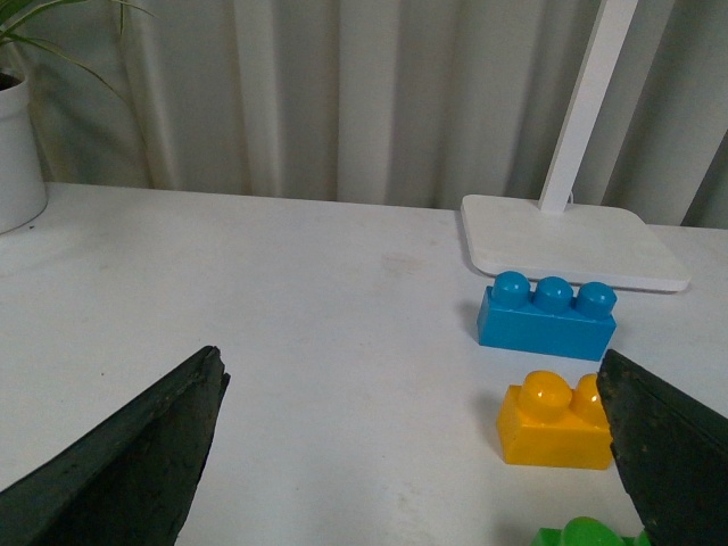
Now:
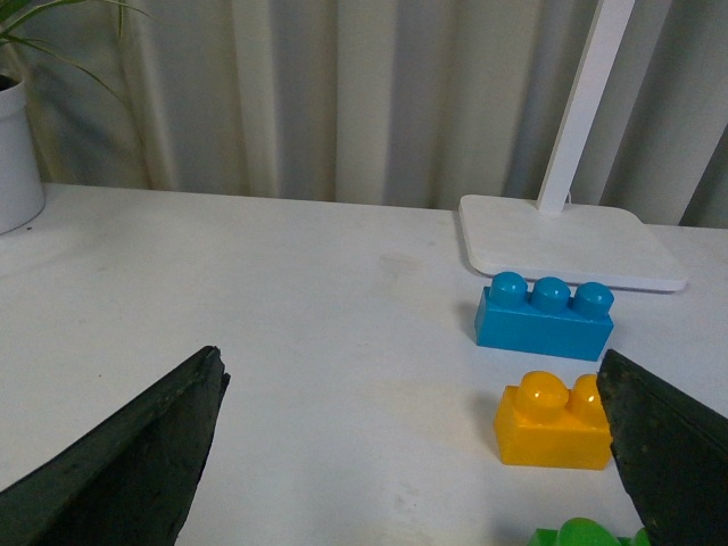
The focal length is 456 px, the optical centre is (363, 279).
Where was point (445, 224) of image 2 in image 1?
[447, 224]
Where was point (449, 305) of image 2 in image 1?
[452, 305]
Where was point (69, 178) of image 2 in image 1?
[71, 176]
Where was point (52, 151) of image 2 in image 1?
[54, 150]
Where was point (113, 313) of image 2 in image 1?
[115, 311]
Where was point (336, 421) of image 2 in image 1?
[338, 420]
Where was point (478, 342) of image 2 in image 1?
[480, 342]
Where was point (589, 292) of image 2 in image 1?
[592, 292]
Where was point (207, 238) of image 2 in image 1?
[209, 237]
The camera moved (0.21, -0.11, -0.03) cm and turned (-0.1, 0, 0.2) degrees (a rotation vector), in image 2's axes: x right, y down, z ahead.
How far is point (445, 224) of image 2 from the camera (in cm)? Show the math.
Match in image 1: (447, 224)
Lens distortion: small
Without the rotation = (447, 224) rotated by (0.1, 0, -0.2) degrees = (447, 223)
Shift in x = 447 - 445 = 2 px, too small to triangulate
Depth: about 55.1 cm
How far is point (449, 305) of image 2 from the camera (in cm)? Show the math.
Match in image 1: (452, 305)
Lens distortion: small
Without the rotation = (452, 305) rotated by (0.1, 0, -0.2) degrees = (452, 304)
Shift in x = 452 - 449 = 3 px, too small to triangulate
Depth: about 41.2 cm
